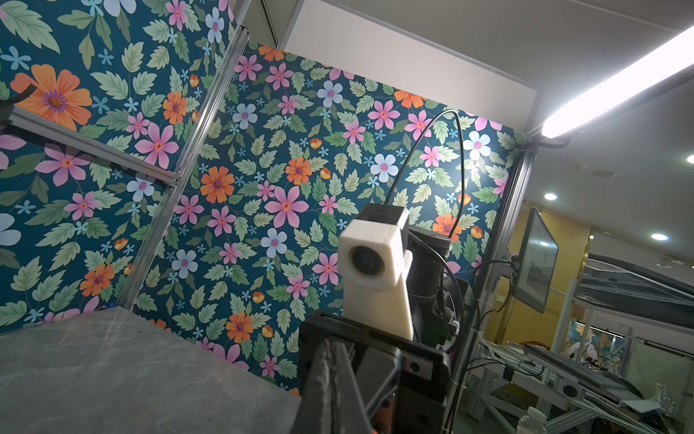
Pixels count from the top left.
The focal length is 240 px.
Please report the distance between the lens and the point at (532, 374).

64.9 cm

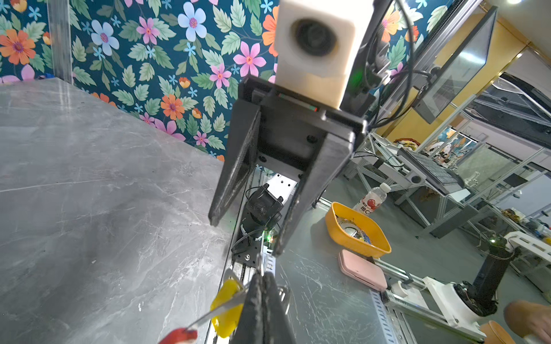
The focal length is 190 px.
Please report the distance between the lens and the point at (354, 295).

56.1 cm

